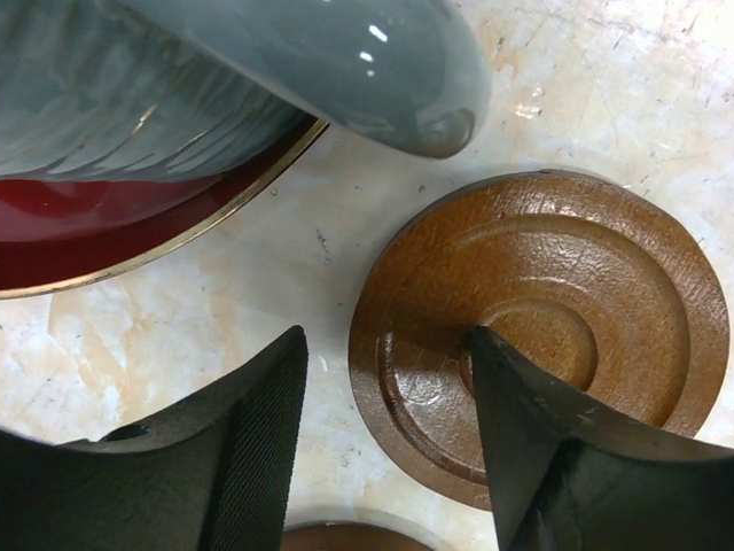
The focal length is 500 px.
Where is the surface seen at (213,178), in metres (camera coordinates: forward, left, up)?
(0.130, 0.040, 0.025)

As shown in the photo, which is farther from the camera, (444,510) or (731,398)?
(444,510)

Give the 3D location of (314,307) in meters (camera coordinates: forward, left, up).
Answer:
(0.158, 0.016, -0.010)

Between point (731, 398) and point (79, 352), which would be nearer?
point (731, 398)

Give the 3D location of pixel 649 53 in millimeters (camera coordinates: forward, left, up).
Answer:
(124, -73, 57)

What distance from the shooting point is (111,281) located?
165 mm

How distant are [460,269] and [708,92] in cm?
8.0

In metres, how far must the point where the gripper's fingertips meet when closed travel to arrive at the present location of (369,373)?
0.014

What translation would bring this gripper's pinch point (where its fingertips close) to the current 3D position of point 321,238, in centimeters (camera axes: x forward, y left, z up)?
(0.2, 2.0, 3.1)

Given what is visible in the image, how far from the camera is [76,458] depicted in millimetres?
43

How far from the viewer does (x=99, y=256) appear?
0.139m

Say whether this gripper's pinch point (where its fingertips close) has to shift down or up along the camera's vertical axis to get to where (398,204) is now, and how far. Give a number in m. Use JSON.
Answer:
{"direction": "up", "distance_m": 0.040}

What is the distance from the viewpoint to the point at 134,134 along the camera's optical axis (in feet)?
0.268

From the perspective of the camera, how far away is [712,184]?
131 millimetres

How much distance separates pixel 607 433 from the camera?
0.233 ft

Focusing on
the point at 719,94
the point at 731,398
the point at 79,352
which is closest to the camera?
the point at 719,94

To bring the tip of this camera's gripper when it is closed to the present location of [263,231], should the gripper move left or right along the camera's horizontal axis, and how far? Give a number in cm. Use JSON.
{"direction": "left", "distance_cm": 3.8}

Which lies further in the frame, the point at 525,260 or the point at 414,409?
the point at 414,409

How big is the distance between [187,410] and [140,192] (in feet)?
0.279

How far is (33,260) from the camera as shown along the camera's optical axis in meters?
0.148

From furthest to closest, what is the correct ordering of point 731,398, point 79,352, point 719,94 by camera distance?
1. point 79,352
2. point 731,398
3. point 719,94

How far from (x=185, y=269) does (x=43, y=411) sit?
84mm

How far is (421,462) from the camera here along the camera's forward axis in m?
0.159

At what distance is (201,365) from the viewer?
0.558 feet

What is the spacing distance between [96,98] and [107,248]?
8.2cm

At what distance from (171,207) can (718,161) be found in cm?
15.1
